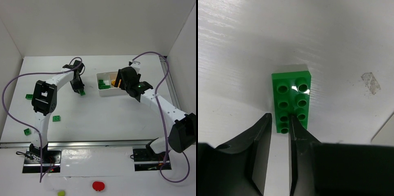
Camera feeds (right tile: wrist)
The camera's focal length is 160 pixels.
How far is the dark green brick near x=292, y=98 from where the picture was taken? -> About 14 cm from the camera.
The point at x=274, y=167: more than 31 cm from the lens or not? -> No.
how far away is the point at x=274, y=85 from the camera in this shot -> 13 cm.
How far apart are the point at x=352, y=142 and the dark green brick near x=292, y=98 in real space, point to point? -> 12 cm or so.
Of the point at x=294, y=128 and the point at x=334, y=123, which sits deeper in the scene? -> The more distant is the point at x=334, y=123.
